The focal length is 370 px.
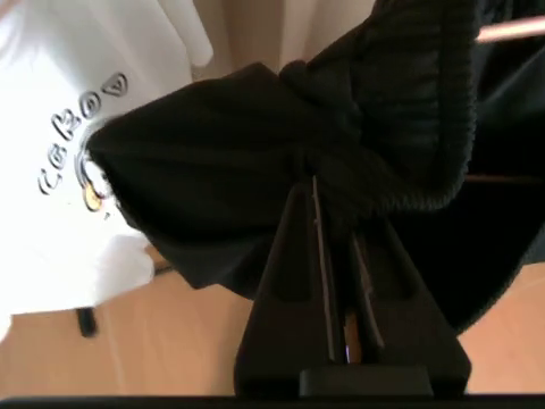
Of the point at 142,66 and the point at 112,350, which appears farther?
the point at 112,350

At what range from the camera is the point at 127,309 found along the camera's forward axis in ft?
4.081

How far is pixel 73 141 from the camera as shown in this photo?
475mm

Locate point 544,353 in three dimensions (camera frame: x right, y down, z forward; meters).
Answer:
(0.944, 0.520, 1.216)

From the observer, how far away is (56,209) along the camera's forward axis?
485 mm

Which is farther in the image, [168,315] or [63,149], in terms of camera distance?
[168,315]

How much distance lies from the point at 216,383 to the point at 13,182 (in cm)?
98.2

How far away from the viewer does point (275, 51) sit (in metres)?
0.808

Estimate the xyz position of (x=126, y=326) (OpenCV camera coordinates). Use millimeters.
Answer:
(-464, 391, 1231)

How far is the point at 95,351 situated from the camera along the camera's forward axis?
121.2cm

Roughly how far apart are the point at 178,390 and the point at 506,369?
3.544ft

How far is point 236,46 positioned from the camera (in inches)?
33.38

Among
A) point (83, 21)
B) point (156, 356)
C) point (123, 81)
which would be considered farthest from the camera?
point (156, 356)

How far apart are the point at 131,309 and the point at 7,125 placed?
98.4 centimetres

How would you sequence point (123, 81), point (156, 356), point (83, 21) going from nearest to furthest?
point (83, 21) → point (123, 81) → point (156, 356)

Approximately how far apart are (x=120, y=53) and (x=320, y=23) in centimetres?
50.8

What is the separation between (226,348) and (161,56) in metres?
0.954

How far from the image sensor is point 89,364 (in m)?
1.202

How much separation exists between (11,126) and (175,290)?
95.0 cm

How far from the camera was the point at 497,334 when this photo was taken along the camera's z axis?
1231 millimetres

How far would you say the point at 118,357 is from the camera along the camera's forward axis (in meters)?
1.208

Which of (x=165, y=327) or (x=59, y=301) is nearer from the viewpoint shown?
(x=59, y=301)

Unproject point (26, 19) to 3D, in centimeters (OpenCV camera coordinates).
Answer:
(-21.3, -16.1, 34.0)
